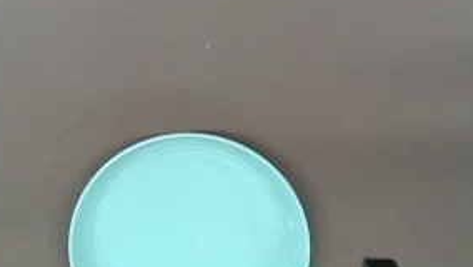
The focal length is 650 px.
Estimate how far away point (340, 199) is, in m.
0.545
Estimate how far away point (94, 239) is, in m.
0.545
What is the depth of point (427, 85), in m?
0.530
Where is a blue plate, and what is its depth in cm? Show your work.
Pixel: (189, 234)
Edge pixels: (69, 247), (308, 247)
Apparent size = 308 - 69 = 239 px
Real size ≈ 19.8 cm
Depth = focal length * real size / apparent size = 650 * 19.8 / 239 = 53.8 cm
